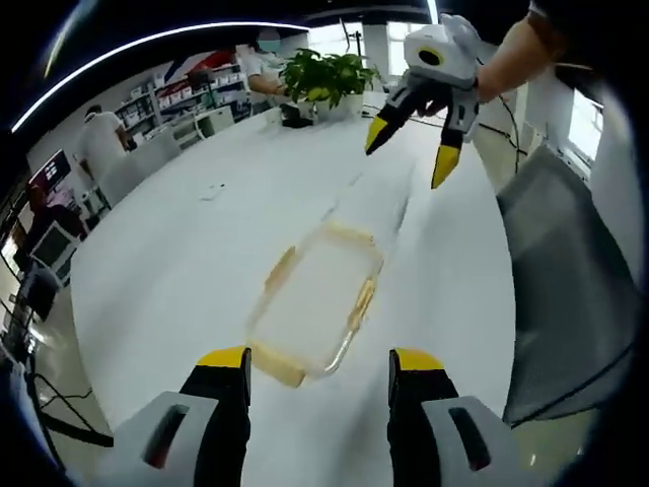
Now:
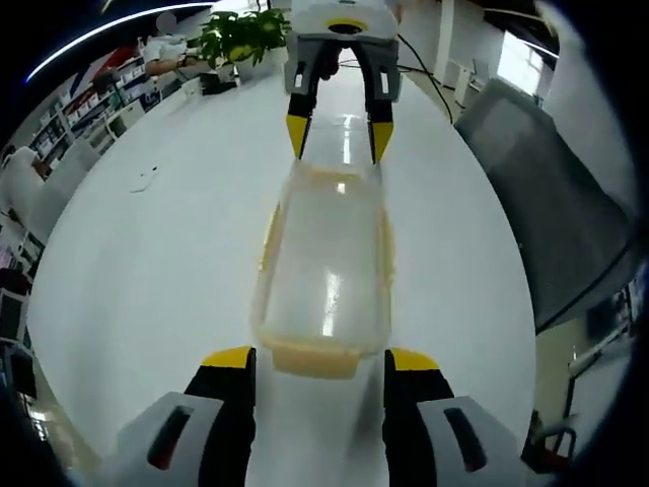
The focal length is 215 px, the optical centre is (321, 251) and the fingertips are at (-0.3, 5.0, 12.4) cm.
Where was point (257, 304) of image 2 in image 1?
[252, 316]
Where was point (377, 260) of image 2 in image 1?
[353, 309]
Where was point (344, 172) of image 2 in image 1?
[361, 232]
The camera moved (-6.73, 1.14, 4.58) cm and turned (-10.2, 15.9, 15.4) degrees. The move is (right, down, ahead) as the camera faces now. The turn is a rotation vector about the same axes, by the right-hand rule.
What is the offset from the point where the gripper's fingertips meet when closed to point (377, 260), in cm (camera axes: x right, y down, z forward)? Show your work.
Same point in image 1: (353, 309)
Lens distortion: small
Corrected for the turn = (353, 309) rotated by (10.2, -15.9, -15.4) degrees = (302, 267)
Disparity in x = 302 - 377 = -75 px
Pixels from centre = 302 - 321 = -19 px
Depth = (focal length · move right - pixels from centre · move ahead) / disparity = (215 · (-6.73) - (-19) · 4.58) / (-75) = (-1446.95 - (-87.02)) / (-75) = -1359.93 / (-75) = 18.1 cm
Right of the camera ≈ 4.9 cm
Down from the camera ≈ 0.8 cm
From the fingertips = (right, down, depth) - fingertips = (4.9, 0.8, 18.1) - (-0.3, 5.0, 12.4) = (5.2, -4.2, 5.7) cm
Between the fingers? no
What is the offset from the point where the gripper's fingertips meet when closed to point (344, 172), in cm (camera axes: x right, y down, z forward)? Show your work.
Same point in image 1: (361, 232)
Lens distortion: small
Corrected for the turn = (361, 232) rotated by (10.2, -15.9, -15.4) degrees = (290, 191)
Disparity in x = 290 - 344 = -54 px
Pixels from centre = 290 - 321 = -31 px
Depth = (focal length · move right - pixels from centre · move ahead) / disparity = (215 · (-6.73) - (-31) · 4.58) / (-54) = (-1446.95 - (-141.98)) / (-54) = -1304.97 / (-54) = 24.2 cm
Right of the camera ≈ 2.8 cm
Down from the camera ≈ -9.3 cm
From the fingertips = (right, down, depth) - fingertips = (2.8, -9.3, 24.2) - (-0.3, 5.0, 12.4) = (3.1, -14.3, 11.8) cm
Between the fingers? no
